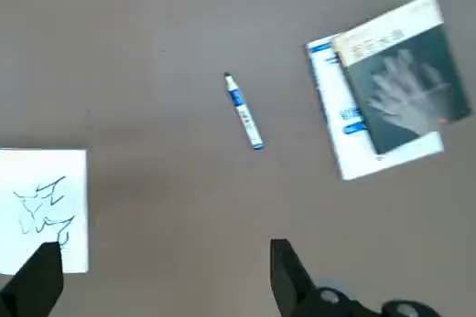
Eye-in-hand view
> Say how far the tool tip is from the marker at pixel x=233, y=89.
17.2 inches
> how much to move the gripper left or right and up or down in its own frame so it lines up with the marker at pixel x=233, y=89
right 3.1 inches, up 2.1 inches
